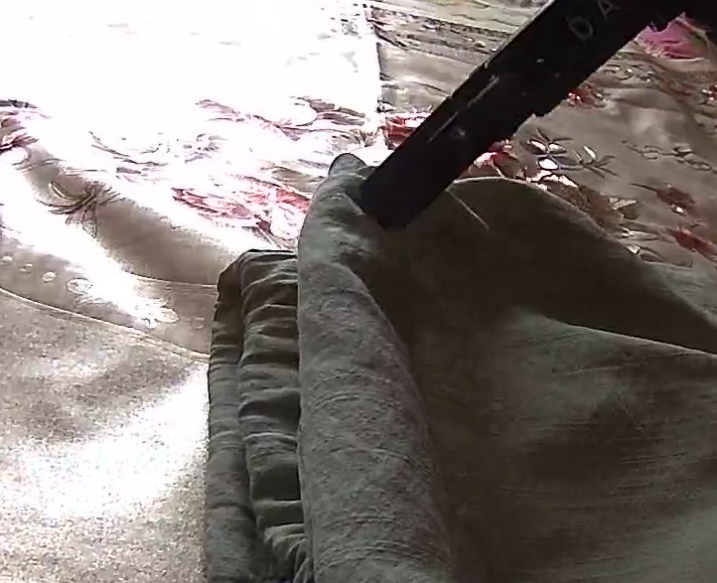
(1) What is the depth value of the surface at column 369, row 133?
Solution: 48.4 centimetres.
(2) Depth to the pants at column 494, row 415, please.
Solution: 19.7 centimetres.
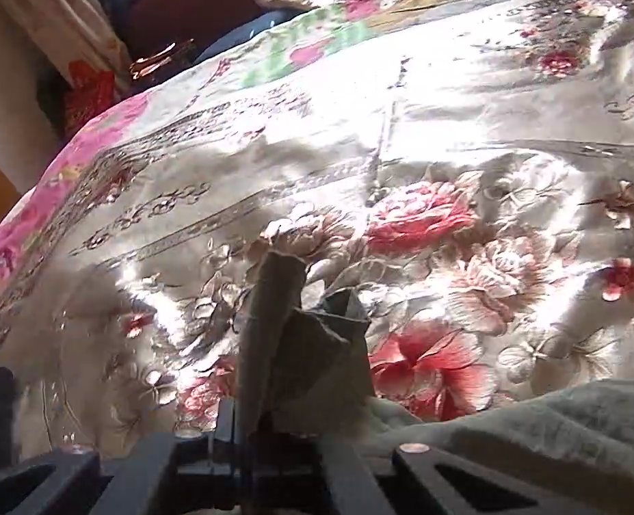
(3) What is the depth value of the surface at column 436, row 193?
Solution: 42.6 centimetres.
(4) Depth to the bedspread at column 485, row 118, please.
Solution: 48.0 centimetres.
